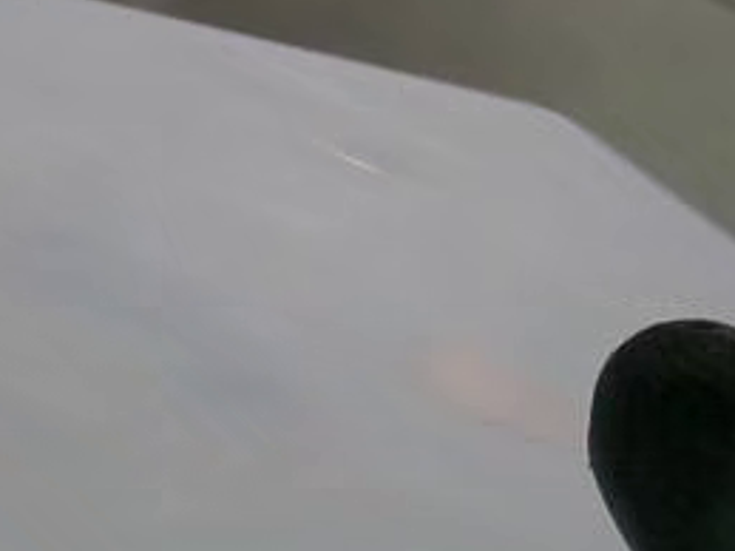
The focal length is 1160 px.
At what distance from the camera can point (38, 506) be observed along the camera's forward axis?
253 mm

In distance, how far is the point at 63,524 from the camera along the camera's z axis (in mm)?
252

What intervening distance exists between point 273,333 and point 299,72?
1.238 ft

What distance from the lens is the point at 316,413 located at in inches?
13.63

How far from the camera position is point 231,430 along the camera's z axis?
0.318m

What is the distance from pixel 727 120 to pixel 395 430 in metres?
0.728

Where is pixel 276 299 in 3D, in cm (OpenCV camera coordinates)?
(-3.2, 0.8, 40.3)

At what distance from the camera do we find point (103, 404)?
301 millimetres

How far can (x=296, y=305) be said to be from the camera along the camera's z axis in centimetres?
40.6

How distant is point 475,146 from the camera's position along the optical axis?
0.738 m

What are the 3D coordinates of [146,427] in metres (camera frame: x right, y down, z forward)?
(-0.059, 0.040, 0.301)

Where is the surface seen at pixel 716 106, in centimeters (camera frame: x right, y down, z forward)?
(28.5, -14.1, 101.1)

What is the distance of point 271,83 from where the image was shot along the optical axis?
0.695m

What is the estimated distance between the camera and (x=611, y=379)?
0.107 m
